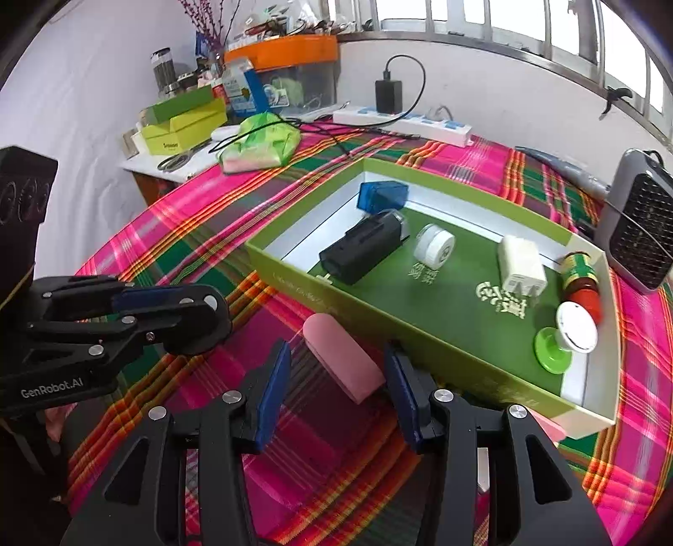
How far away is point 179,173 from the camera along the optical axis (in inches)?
14.94

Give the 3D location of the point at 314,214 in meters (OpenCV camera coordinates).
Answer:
(-0.016, -0.053, 0.199)

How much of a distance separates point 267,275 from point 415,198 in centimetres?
14.8

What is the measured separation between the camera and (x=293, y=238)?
0.188m

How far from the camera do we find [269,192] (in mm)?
266

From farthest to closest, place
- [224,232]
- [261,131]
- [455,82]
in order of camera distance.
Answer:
[455,82]
[261,131]
[224,232]

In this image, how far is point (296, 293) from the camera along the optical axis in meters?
0.153

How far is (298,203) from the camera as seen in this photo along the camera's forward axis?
0.586 feet

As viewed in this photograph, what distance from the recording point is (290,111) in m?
0.532

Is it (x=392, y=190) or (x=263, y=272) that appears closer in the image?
(x=263, y=272)

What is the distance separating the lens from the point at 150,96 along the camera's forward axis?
0.620 m

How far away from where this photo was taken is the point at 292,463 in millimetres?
101

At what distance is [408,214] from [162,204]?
0.321 meters

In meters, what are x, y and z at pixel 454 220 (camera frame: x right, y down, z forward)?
(0.103, -0.054, 0.203)

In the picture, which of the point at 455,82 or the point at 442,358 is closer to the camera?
the point at 442,358

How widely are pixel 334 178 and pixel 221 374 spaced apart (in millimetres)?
168

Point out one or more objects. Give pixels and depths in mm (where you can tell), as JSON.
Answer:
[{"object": "green-and-white knob", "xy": [568, 336]}, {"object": "white cap", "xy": [433, 246], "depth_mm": 152}, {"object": "black adapter", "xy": [362, 250], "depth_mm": 159}, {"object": "pink oblong block", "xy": [343, 361], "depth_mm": 113}, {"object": "red-and-green bottle", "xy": [583, 275]}, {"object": "blue block", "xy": [381, 195], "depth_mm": 183}]

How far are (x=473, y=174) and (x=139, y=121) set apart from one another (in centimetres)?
105.2
